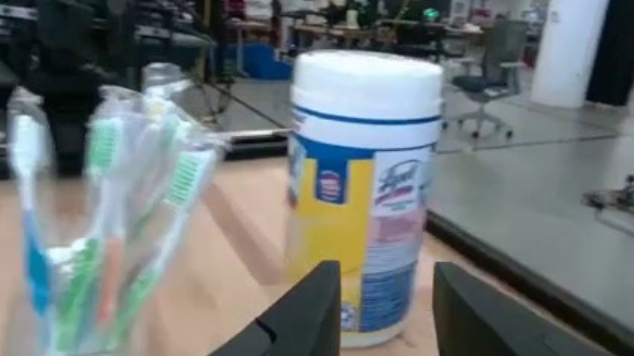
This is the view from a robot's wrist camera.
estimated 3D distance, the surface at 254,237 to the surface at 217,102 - 4.84 m
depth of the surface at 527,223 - 2.86 m
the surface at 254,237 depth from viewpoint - 0.54 m
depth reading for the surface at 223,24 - 5.93 m
